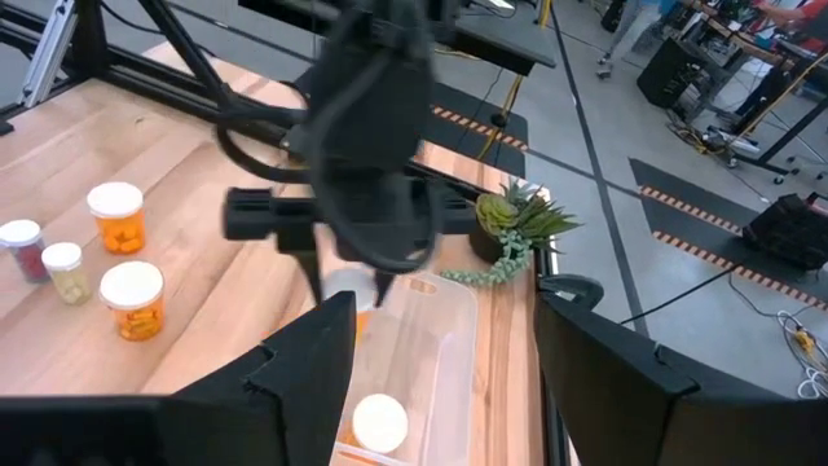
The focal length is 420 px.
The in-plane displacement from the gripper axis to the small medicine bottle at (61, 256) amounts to 31 centimetres to the left and 9 centimetres down.
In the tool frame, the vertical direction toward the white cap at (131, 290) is down.
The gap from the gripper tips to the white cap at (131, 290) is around 35 centimetres.
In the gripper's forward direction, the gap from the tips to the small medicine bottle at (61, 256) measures 23 centimetres.
